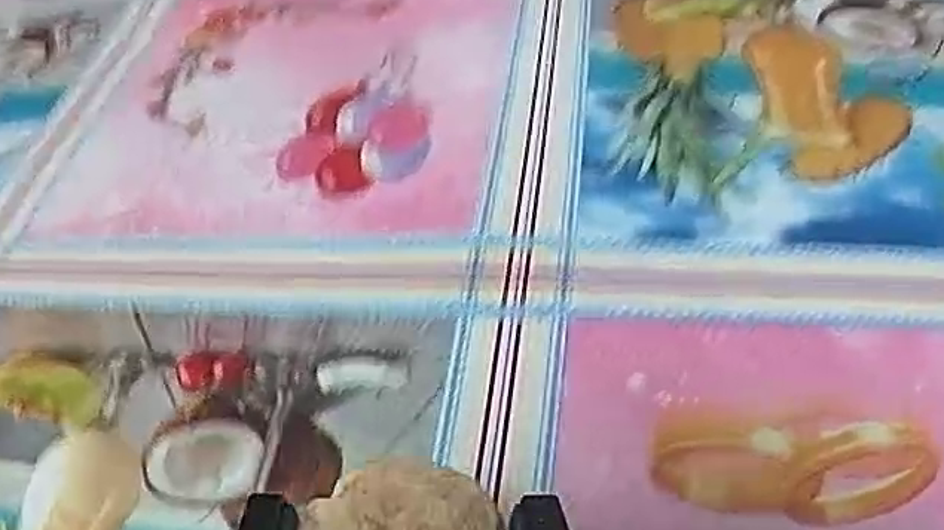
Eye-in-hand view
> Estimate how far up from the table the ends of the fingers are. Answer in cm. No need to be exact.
2 cm.
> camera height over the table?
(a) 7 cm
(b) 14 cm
(b)
